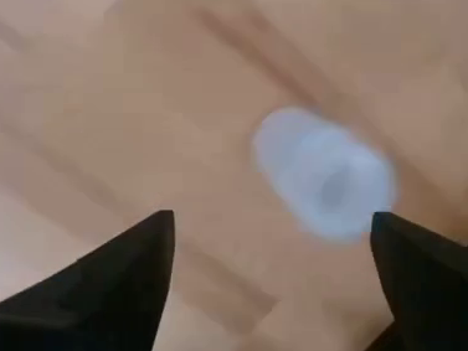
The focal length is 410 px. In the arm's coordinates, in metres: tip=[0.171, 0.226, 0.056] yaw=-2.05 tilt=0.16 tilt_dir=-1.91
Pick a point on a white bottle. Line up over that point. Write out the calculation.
White bottle: pixel (332, 177)
Where the gripper would land: (240, 147)
Gap right in the image ≈ 0.043 m
Gap up in the image ≈ -0.018 m
Image right, in the arm's axes = (cos(yaw), sin(yaw)) = (cos(-2.05), sin(-2.05)) = (-0.461, -0.887)
Image up, in the arm's axes = (-sin(yaw), cos(yaw)) = (0.887, -0.461)
Move = gap right * image right + gap up * image up = 0.043 * (-0.461, -0.887) + (-0.018) * (0.887, -0.461) = (-0.036, -0.030) m
Target = tip + move = (0.171, 0.226) + (-0.036, -0.030) = (0.135, 0.196) m
Length of the move = sqrt((-0.036)^2 + (-0.030)^2) = 0.047 m
Lined up before the move (within 0.02 m)? 0.047 >= 0.02, so no
